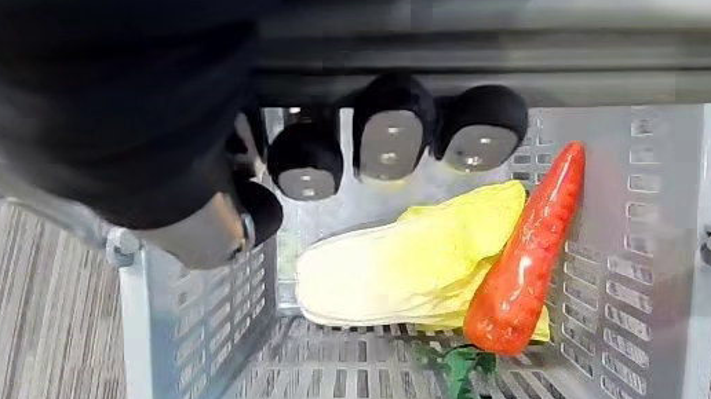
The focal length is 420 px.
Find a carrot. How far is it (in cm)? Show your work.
Location: (492, 329)
Edges: (489, 350), (569, 144)
Size in pixels = √((569 - 489)² + (350 - 144)²) = 221 px
Real size ≈ 15.4 cm
Distance = focal length · real size / size in pixels = 420 · 15.4 / 221 = 29.3 cm
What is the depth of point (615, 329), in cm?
25.1
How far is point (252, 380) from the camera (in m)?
0.29
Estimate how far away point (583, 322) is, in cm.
28.1
